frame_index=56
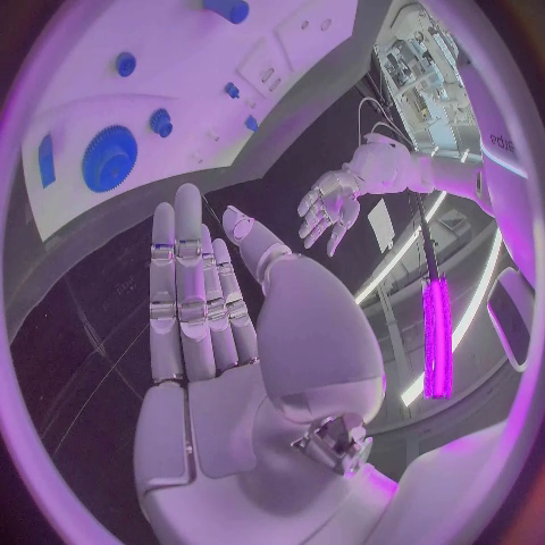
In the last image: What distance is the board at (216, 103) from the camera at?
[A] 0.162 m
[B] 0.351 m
[A]
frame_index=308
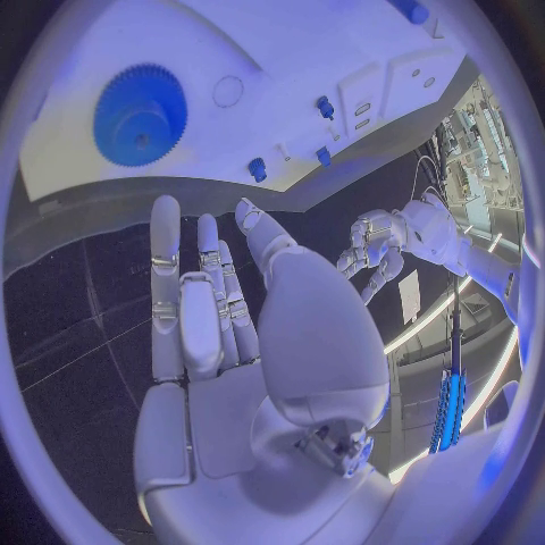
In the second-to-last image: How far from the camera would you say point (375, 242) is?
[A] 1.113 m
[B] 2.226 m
[A]
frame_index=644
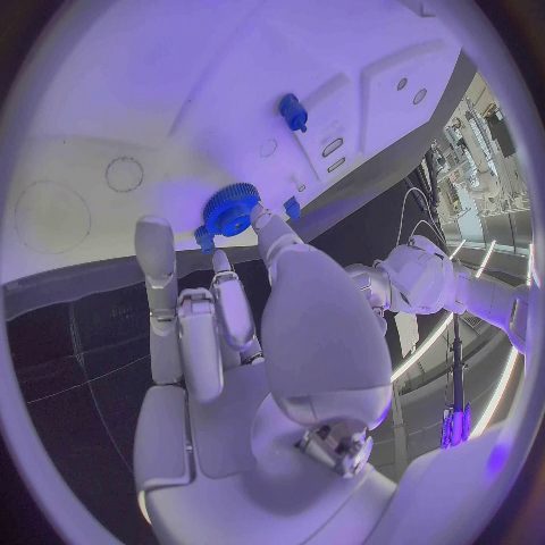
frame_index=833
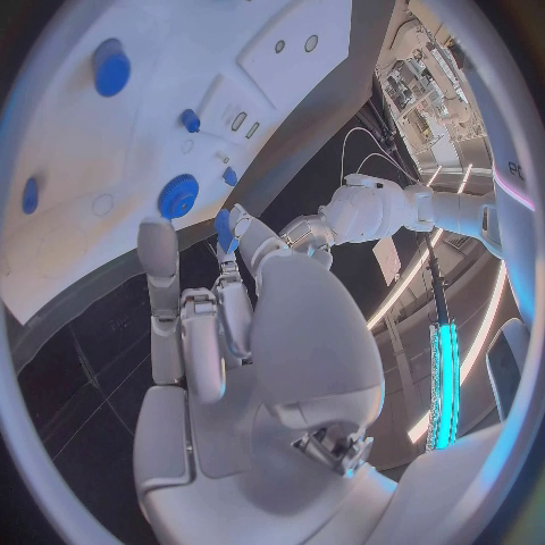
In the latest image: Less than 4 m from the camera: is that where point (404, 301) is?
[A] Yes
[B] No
[A]
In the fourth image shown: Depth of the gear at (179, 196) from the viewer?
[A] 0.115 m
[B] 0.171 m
[B]
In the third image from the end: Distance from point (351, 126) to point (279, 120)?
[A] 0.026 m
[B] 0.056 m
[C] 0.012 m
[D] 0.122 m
[D]
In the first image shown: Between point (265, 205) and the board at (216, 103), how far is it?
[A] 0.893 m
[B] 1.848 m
[A]
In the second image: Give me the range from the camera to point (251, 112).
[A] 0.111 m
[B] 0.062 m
[A]
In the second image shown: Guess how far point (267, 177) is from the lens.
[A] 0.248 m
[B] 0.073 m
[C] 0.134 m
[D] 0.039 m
[A]
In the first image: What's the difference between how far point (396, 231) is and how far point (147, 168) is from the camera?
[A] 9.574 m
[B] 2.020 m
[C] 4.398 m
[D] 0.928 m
[D]
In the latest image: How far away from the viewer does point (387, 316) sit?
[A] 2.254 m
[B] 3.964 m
[A]
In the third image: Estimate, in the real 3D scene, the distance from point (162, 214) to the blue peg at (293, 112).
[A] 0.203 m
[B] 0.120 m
[B]
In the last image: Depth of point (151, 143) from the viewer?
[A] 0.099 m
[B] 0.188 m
[A]
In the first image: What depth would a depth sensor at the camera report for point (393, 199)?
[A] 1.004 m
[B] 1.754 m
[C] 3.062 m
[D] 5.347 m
[A]
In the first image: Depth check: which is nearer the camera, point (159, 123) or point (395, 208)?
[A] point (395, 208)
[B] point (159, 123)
[B]
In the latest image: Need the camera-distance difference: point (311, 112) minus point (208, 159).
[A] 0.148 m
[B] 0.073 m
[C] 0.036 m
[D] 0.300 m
[B]
